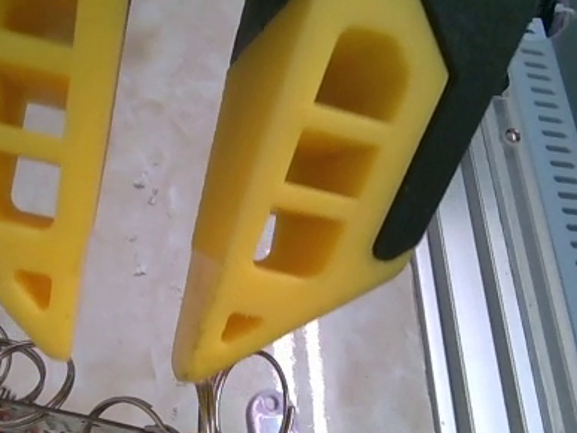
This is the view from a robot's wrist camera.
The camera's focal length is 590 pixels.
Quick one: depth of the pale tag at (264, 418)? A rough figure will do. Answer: approximately 259 millimeters
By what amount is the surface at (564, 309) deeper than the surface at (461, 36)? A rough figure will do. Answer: approximately 266 millimeters
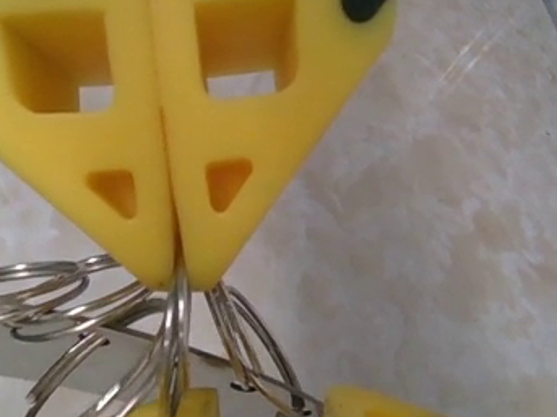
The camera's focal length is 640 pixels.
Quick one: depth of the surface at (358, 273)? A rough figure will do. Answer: approximately 423 millimeters
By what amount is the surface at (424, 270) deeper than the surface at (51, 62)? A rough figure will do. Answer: approximately 376 millimeters
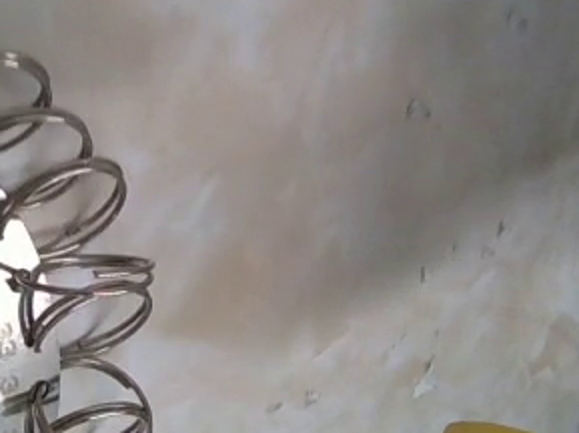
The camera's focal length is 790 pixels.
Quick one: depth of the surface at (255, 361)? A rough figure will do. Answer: approximately 192 millimeters
